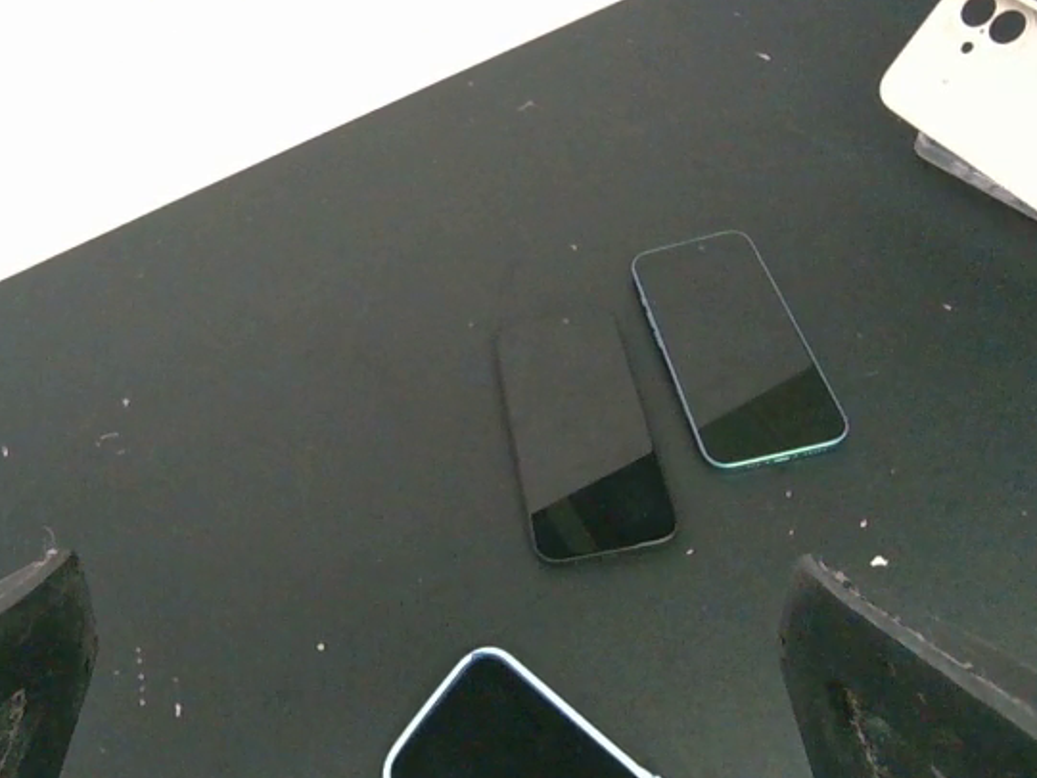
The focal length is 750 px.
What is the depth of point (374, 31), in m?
0.58
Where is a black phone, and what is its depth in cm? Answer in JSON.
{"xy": [495, 736], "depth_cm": 31.3}
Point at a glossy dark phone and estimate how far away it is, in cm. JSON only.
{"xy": [756, 395], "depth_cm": 38.2}
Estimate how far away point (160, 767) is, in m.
0.35
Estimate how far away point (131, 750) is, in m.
0.35
